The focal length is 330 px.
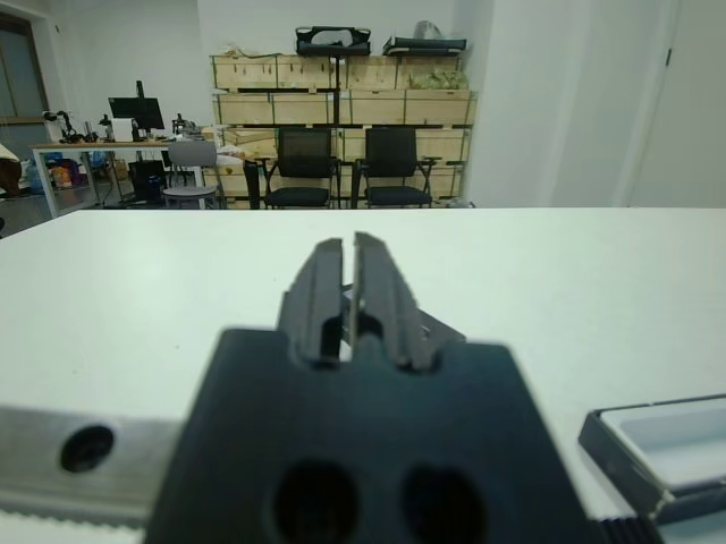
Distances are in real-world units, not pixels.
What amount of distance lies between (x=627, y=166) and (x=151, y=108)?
4314mm

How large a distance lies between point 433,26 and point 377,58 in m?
0.632

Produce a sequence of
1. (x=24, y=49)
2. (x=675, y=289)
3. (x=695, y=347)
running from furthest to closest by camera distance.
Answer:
(x=24, y=49) → (x=675, y=289) → (x=695, y=347)

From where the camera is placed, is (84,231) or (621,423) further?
(84,231)

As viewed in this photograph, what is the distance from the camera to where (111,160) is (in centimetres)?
346.2

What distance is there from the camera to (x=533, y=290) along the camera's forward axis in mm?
369

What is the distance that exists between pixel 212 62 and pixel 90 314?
12.587 feet

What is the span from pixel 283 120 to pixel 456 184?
6.184 ft

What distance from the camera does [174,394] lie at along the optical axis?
0.782 feet

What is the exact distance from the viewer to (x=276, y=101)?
3.380m

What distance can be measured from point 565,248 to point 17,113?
5555mm

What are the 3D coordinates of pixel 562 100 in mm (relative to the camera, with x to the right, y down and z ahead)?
(1416, -1144, 2178)

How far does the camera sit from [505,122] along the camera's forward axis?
256.9 cm

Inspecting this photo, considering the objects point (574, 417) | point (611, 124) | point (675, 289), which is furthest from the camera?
point (611, 124)

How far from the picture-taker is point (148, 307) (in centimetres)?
34.4

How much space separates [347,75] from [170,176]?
2021 mm

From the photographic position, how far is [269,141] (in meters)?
3.457

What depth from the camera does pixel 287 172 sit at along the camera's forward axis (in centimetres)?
314.3

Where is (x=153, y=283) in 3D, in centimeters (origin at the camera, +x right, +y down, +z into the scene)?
(-22.5, 1.1, 39.0)

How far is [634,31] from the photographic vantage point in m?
1.742

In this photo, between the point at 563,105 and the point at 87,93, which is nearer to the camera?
the point at 563,105

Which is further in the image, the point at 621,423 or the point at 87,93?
the point at 87,93

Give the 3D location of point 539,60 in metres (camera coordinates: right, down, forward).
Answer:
(1.310, -1.452, 2.246)
